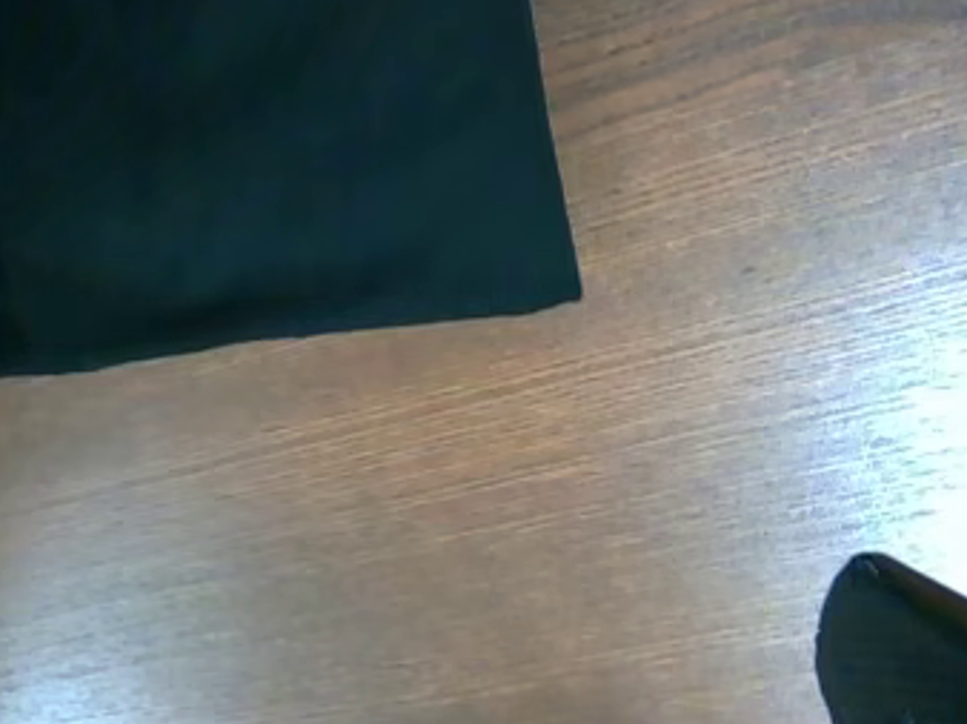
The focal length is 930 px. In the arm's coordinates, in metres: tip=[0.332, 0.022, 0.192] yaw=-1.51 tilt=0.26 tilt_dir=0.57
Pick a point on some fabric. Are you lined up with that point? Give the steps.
Fabric: at (70, 104)
Going straight down, the gripper lands at: (473, 257)
Offset right in the image ~ -0.115 m
Offset up in the image ~ 0.043 m
Image right, in the arm's axes = (cos(yaw), sin(yaw)) = (cos(-1.51), sin(-1.51)) = (0.061, -0.998)
Image up, in the arm's axes = (-sin(yaw), cos(yaw)) = (0.998, 0.061)
Move = offset right * image right + offset up * image up = -0.115 * (0.061, -0.998) + 0.043 * (0.998, 0.061) = (0.036, 0.117) m
New position = tip + move = (0.332, 0.022) + (0.036, 0.117) = (0.368, 0.139) m
Length of the move = sqrt(0.036**2 + 0.117**2) = 0.122 m
Lined up (within 0.02 m)? 0.122 >= 0.02, so no
